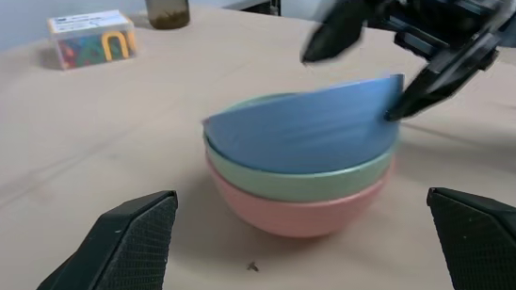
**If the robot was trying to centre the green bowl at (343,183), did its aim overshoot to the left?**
yes

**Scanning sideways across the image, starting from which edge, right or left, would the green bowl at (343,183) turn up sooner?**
right

